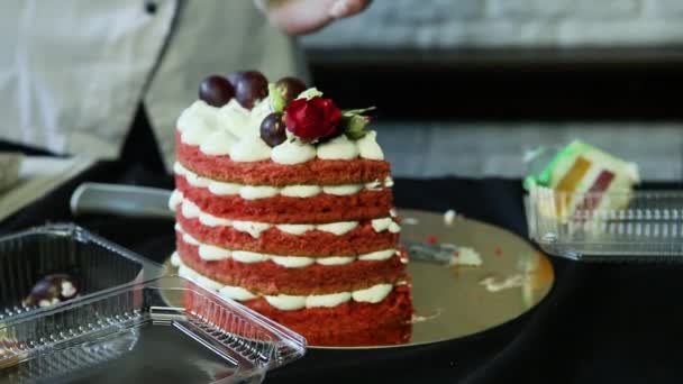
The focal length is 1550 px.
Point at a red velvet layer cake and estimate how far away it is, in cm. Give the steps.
Pixel: (291, 210)
Edges: (201, 84), (383, 343)
Size in the image = √((383 - 201)² + (343 - 84)²) = 317 px
True size ≈ 20.2 cm
Depth = focal length · true size / size in the image = 1550 · 20.2 / 317 = 98.8 cm
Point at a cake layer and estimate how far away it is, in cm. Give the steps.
Pixel: (342, 320)
Edges: (187, 307), (411, 325)
Size in the image = √((411 - 187)² + (325 - 307)²) = 225 px
True size ≈ 14.5 cm
Depth = focal length · true size / size in the image = 1550 · 14.5 / 225 = 99.9 cm
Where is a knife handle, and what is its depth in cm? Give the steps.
Pixel: (120, 200)
Edges: (71, 198), (167, 203)
Size in the image = √((167 - 71)² + (203 - 198)²) = 96 px
True size ≈ 7.4 cm
Depth = focal length · true size / size in the image = 1550 · 7.4 / 96 = 119.5 cm
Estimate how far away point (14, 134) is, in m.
1.586
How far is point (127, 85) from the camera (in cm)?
150.4
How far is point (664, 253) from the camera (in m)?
1.096
